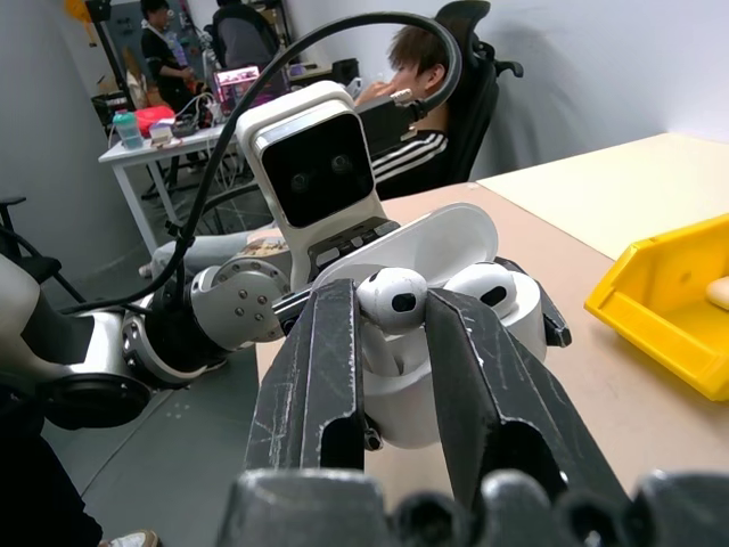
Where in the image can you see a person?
(416,86)

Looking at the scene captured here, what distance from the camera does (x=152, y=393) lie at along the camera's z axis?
312mm

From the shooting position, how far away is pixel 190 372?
30.6 centimetres

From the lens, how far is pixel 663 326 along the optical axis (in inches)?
12.56

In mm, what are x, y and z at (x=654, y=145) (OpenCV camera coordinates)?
(518, -222, 777)

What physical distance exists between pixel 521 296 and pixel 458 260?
43mm

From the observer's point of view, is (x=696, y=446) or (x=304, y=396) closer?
(x=304, y=396)

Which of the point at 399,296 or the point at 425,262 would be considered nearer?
the point at 399,296

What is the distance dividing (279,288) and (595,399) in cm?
23.5

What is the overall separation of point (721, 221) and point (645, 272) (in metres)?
0.08

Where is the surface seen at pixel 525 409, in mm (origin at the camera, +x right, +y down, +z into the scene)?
(23, 19, 62)

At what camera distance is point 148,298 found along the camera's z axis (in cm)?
29.4

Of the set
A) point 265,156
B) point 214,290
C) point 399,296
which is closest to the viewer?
point 399,296

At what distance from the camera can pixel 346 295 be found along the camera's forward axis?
0.09 m

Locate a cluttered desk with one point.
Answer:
[128,154]

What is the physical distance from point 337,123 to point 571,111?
104.3cm

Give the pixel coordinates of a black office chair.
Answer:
(484,68)

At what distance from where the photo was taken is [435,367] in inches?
3.55

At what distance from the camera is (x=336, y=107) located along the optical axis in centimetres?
17.0

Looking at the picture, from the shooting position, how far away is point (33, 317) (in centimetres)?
25.5
